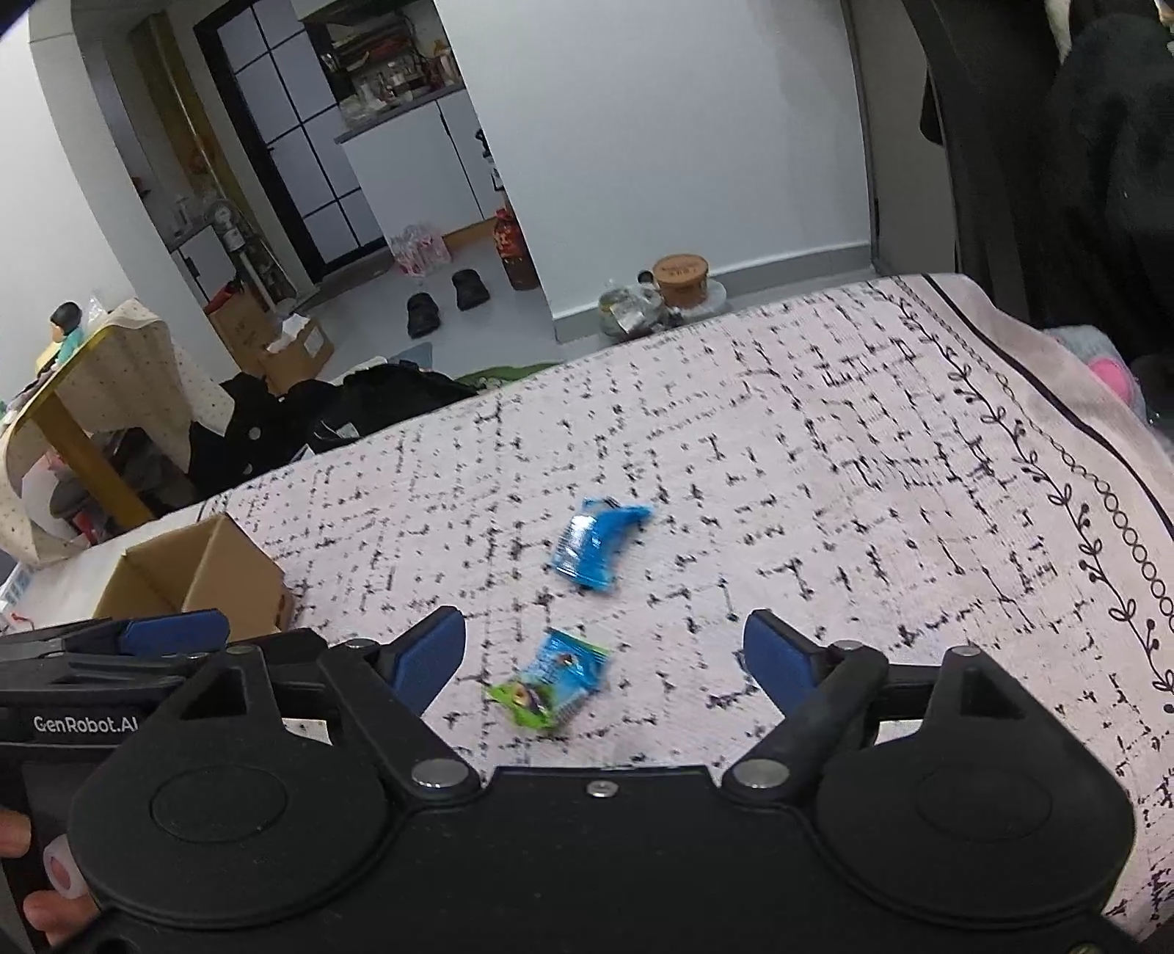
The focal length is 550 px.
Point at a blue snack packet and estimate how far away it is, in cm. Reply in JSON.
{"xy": [585, 551], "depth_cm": 30.3}
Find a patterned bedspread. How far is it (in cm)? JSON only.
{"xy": [850, 461], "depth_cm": 30.4}
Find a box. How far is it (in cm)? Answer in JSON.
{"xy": [205, 564], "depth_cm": 29.7}
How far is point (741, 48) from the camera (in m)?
0.944
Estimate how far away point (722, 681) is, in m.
0.249
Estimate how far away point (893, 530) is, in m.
0.263
